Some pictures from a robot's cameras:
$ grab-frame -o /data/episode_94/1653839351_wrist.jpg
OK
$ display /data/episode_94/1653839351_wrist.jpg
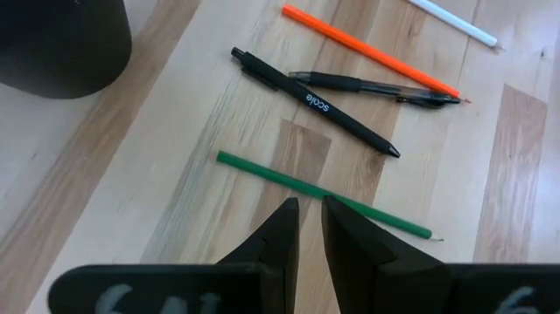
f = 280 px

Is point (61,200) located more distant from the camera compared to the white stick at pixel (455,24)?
Nope.

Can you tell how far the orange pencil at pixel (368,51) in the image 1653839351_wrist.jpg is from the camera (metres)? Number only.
0.229

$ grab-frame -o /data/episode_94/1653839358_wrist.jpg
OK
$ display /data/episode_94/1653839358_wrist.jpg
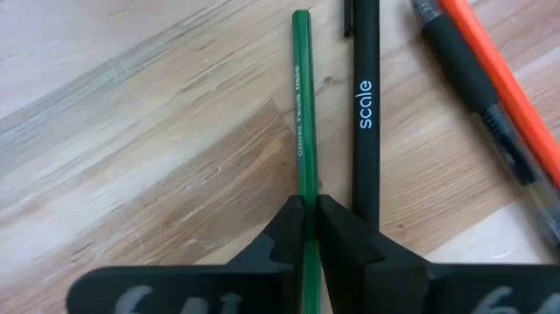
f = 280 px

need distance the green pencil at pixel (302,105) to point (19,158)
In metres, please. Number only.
0.114

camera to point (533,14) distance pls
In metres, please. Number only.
0.115

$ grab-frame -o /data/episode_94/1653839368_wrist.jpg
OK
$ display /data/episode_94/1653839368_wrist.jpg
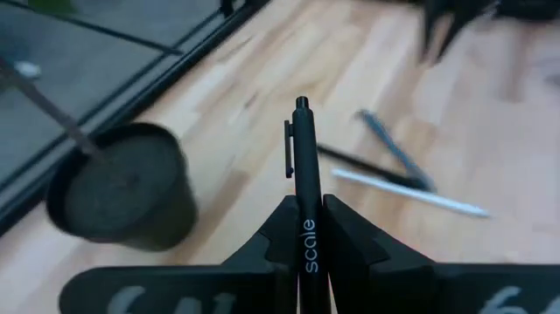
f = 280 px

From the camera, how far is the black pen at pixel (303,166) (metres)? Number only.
0.113

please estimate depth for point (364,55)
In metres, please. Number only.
0.477

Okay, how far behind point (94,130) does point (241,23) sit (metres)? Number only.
0.162

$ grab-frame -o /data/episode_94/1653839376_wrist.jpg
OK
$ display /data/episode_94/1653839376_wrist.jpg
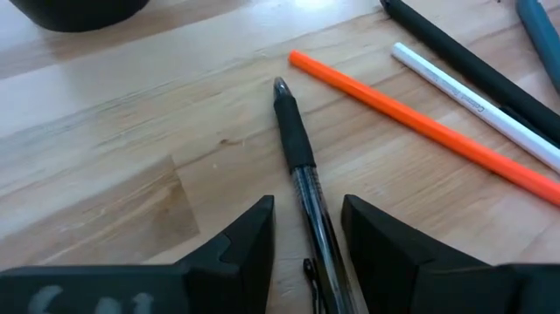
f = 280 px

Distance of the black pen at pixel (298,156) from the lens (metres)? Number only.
0.111

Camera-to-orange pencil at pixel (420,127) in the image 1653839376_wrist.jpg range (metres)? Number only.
0.121

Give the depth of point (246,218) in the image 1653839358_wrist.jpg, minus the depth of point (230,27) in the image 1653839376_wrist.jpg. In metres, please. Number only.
-0.052

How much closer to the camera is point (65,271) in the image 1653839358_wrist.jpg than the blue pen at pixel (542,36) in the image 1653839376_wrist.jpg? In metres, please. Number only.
0.041

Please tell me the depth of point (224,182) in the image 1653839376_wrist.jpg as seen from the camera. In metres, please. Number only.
0.111

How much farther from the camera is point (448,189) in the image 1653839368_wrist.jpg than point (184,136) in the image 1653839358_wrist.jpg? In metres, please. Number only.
0.205

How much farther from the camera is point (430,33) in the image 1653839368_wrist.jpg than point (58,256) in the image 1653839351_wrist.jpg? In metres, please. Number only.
0.088

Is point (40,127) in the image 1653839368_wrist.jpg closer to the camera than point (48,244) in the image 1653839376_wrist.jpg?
Nope.

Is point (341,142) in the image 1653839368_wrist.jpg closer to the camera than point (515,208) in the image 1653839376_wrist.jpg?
Nope.

